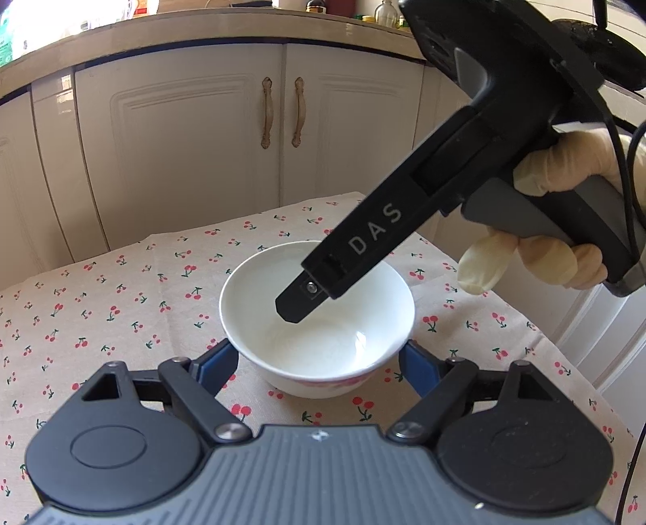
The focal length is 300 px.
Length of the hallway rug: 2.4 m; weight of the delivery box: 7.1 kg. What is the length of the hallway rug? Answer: The hallway rug is 2.4 m long.
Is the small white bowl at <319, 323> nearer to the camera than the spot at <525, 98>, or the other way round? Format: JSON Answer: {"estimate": "spot at <525, 98>"}
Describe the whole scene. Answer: In a kitchen with cream cupboards, a white bowl sits between the fingers of a dark gripper above a cloth patterned with red cherries. A hand in a pale glove holds a second black device on the right, with its tip reaching over the bowl. A counter with a few items on it runs along the back.
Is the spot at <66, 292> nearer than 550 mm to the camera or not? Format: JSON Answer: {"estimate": true}
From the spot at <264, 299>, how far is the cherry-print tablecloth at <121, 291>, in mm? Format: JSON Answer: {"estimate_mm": 156}
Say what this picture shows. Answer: A black gripper holds a white bowl over a cherry-print cloth while a gloved hand holds another black device marked DAS above it.
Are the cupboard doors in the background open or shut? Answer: They are shut.
